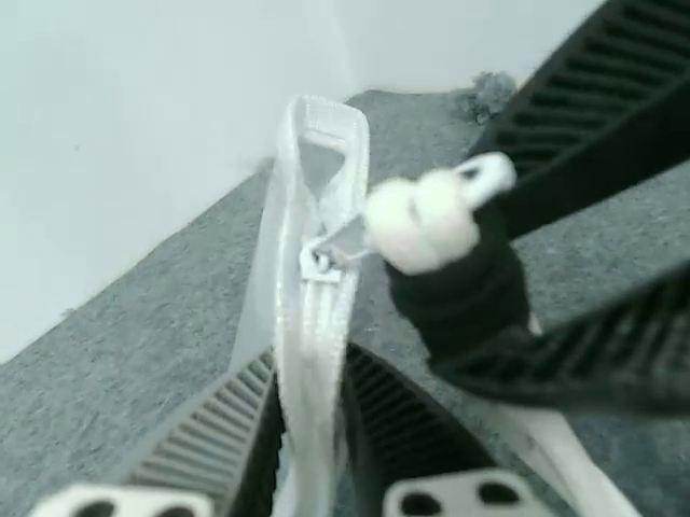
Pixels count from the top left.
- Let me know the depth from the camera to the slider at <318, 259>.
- Its depth is about 12.8 centimetres.
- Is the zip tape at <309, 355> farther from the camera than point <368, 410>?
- yes
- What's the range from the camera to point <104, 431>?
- 35.0 centimetres from the camera.
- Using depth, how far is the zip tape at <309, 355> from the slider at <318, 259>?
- Roughly 2.5 centimetres in a straight line.
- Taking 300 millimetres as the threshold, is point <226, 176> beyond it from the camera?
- yes
